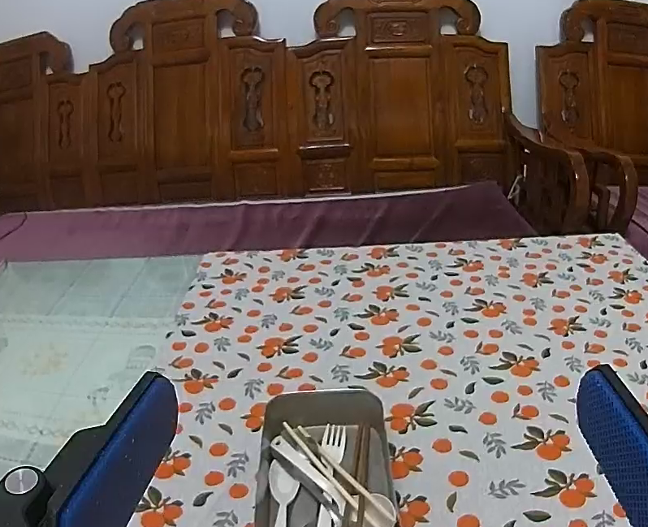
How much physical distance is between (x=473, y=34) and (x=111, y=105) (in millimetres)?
1230

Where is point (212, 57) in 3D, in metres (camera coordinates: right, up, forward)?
(-0.374, 0.657, 1.493)

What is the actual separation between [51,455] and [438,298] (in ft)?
1.99

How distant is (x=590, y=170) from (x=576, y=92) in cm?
51.7

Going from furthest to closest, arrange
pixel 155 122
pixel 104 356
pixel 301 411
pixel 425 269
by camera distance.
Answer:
pixel 155 122 > pixel 425 269 > pixel 104 356 > pixel 301 411

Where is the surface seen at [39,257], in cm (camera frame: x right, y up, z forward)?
(-82.6, 0.5, 127.8)

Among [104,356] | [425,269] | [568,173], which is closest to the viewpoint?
[104,356]

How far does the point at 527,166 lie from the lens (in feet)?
4.23

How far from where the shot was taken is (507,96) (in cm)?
145.6

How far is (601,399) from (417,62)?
5.019ft

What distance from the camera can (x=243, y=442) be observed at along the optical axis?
53.7cm

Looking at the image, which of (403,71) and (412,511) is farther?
(403,71)

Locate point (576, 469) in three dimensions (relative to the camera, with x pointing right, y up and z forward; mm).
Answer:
(258, -223, 445)

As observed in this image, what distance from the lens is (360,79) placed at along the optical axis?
148.3cm

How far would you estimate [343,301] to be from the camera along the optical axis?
2.578 ft

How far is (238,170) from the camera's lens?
5.132ft

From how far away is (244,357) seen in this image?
2.216 ft

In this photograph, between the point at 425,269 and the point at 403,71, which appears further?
the point at 403,71

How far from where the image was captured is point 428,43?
1438mm

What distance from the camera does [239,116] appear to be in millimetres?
1533

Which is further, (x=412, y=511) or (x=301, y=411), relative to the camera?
(x=301, y=411)

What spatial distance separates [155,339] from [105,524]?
0.69 meters

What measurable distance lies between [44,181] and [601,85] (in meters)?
2.00
